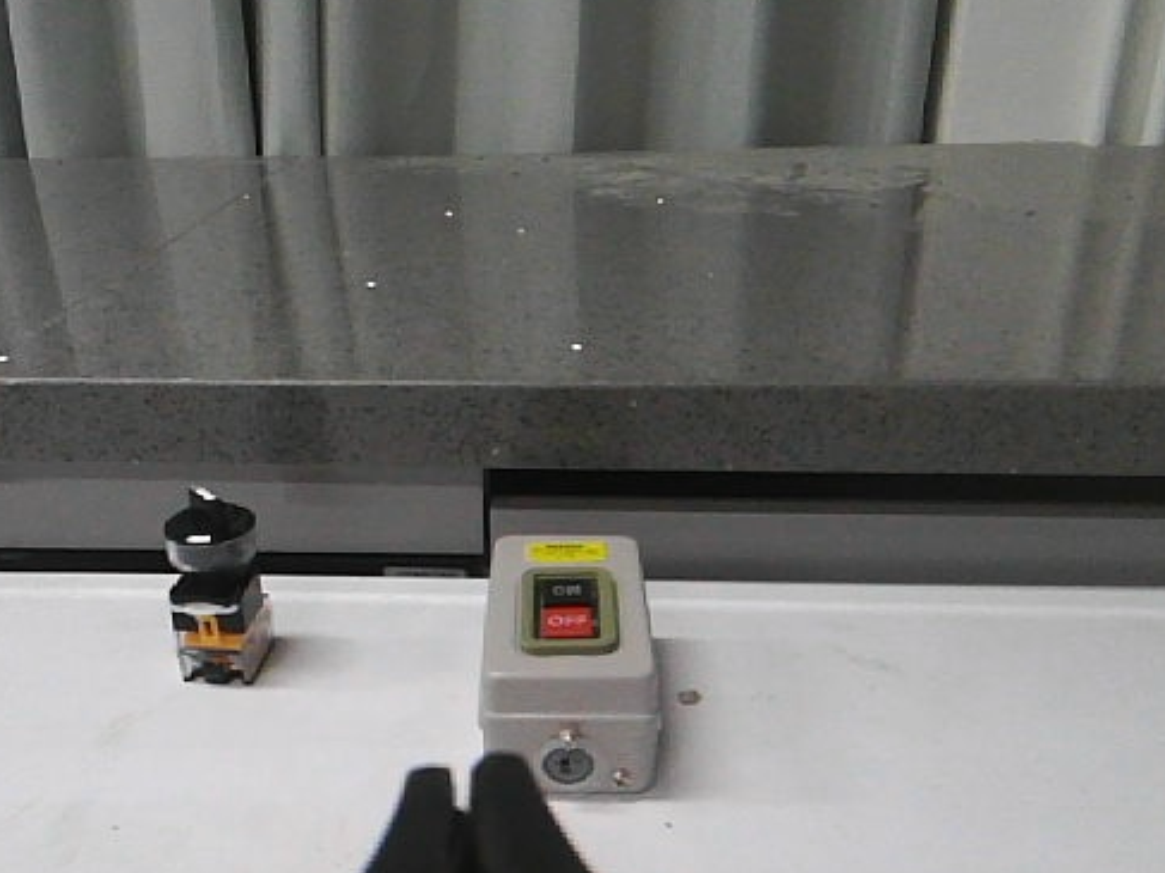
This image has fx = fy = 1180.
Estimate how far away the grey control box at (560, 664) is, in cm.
38.2
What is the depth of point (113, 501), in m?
0.544
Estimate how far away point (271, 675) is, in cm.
46.9
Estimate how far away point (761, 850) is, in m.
0.372
